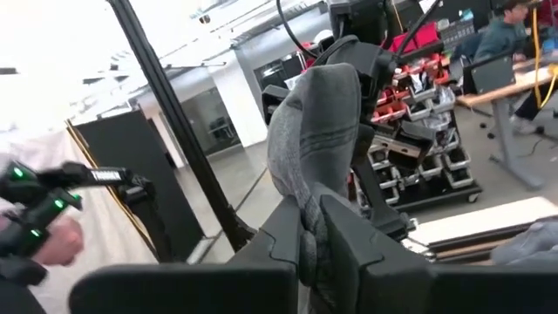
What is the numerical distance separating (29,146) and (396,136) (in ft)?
8.09

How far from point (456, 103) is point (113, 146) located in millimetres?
2853

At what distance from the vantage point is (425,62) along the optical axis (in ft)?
6.68

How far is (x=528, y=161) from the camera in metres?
2.40

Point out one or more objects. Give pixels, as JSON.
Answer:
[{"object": "hat", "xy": [316, 166]}]

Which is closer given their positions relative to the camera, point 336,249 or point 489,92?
point 336,249

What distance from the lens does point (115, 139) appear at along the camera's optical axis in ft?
8.35

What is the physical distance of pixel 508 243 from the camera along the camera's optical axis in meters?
0.43

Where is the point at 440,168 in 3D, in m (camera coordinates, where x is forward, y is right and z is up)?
(2.198, 1.264, -0.081)

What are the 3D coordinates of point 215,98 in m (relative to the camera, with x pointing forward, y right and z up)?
(5.558, -1.271, 1.194)

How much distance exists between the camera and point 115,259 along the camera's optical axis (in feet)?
7.48

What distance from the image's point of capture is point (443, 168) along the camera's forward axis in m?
2.20

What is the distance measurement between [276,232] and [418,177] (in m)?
2.48

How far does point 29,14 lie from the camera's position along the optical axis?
2.42m

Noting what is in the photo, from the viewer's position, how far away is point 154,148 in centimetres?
298.4

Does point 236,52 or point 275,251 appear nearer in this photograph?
point 275,251

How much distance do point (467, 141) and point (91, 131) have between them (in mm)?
3787

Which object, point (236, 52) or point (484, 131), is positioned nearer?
point (484, 131)
